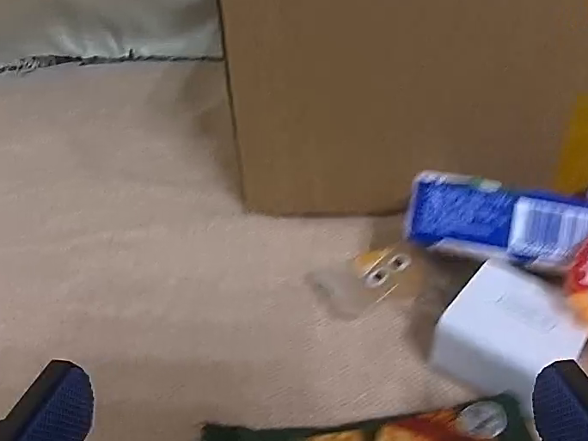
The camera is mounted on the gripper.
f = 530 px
- What's the actual width across the blue carton seen at (462, 215)?
- around 23 millimetres
- Let me know the depth of the cardboard box seen at (518, 13).
- around 178 millimetres
- Which has the lower depth value, the white charger box seen at (509, 323) or the beige cloth seen at (22, 223)?
- the white charger box
